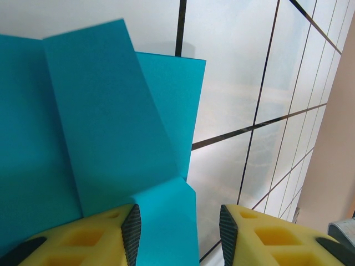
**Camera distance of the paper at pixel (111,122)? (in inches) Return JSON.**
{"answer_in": 2.9}

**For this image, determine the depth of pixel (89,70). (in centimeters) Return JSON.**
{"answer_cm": 6.4}

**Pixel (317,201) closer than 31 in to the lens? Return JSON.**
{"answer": true}

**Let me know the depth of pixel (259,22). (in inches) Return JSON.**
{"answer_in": 5.4}

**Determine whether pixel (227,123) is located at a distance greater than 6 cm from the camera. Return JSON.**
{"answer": true}

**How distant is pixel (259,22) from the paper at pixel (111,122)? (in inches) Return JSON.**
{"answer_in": 4.7}

